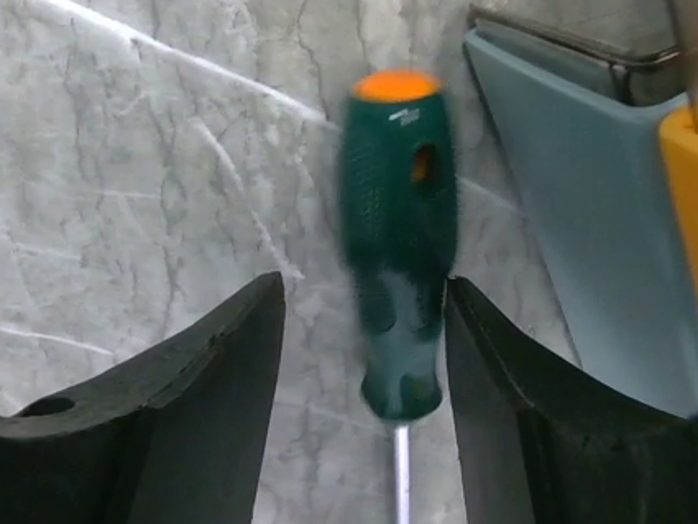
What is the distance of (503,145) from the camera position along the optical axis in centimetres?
14.7

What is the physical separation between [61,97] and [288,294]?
0.223ft

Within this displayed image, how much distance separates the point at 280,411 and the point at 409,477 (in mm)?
48

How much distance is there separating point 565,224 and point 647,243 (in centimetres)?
4.0

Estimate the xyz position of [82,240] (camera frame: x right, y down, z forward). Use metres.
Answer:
(-0.060, -0.005, 0.149)

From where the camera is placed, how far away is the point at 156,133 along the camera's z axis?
140 mm

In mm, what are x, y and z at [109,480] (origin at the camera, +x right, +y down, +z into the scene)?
(-22, 20, 63)

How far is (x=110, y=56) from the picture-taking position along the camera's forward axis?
132 mm

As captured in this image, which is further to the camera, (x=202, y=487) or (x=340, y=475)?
(x=340, y=475)

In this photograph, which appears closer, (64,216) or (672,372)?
(672,372)

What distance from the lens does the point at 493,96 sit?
133mm

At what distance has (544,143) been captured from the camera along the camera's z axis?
0.371 ft

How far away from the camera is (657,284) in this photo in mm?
92

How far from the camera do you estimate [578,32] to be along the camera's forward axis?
0.091 m

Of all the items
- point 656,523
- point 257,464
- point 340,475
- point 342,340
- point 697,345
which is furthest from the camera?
point 340,475

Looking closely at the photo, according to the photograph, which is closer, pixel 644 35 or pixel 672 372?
pixel 644 35

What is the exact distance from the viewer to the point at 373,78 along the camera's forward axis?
134 millimetres

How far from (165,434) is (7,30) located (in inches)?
3.71

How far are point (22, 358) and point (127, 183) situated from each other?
5.3 cm

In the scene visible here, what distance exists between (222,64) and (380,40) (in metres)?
0.034

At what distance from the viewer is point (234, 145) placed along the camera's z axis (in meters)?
0.144

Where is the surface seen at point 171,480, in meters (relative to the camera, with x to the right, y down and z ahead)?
(-0.021, 0.026, 0.079)

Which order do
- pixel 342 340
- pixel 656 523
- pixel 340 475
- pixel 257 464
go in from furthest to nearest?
pixel 340 475 → pixel 342 340 → pixel 257 464 → pixel 656 523
